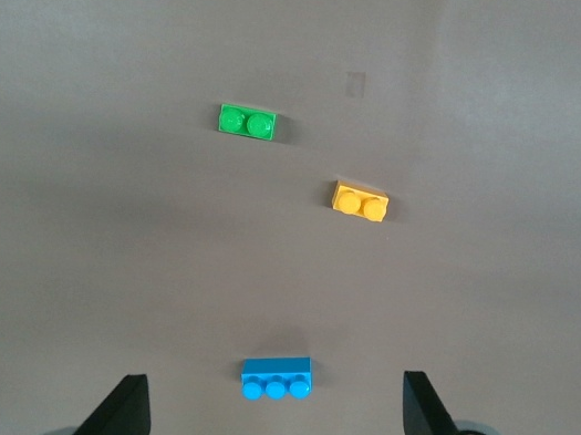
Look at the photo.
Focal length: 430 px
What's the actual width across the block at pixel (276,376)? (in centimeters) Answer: About 5.8 cm.
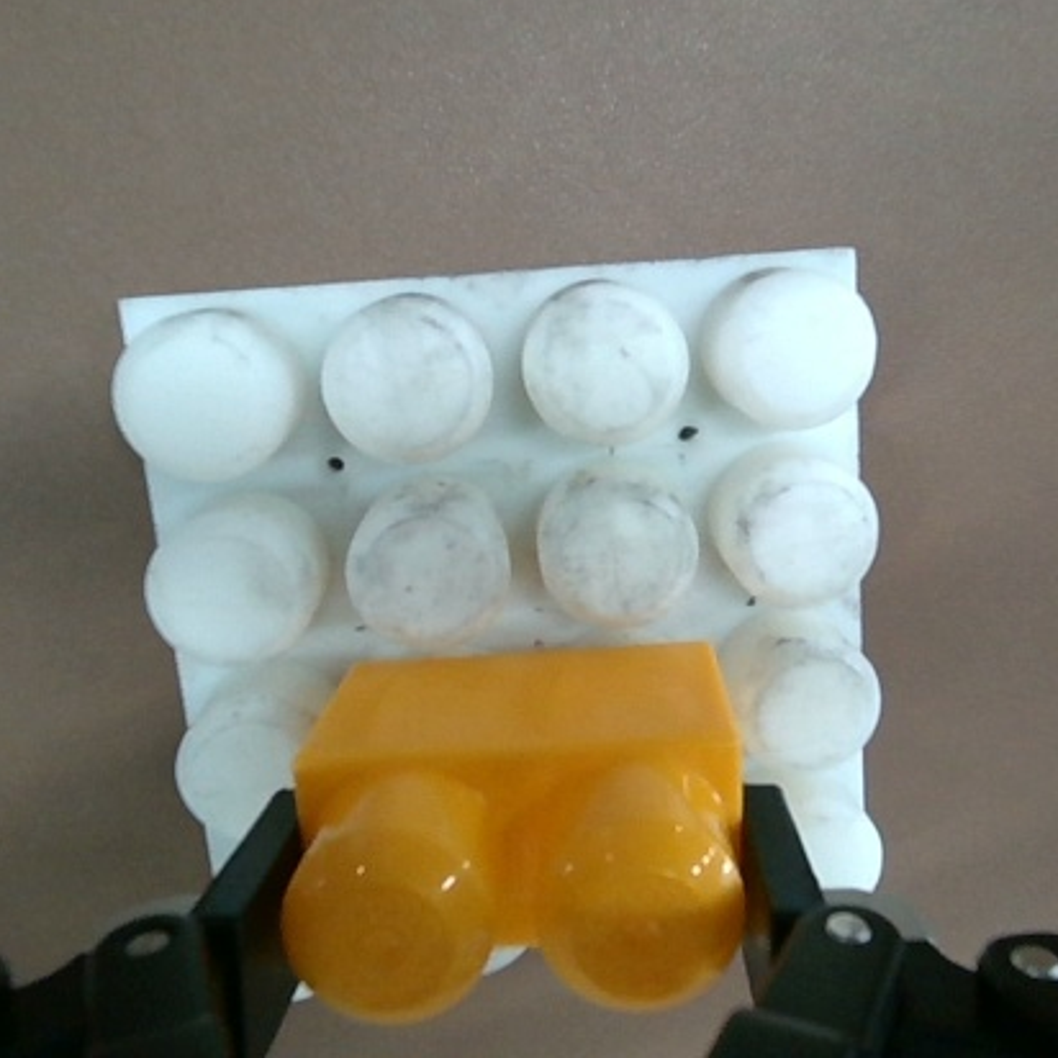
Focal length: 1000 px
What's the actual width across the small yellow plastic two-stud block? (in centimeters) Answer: About 5.6 cm.
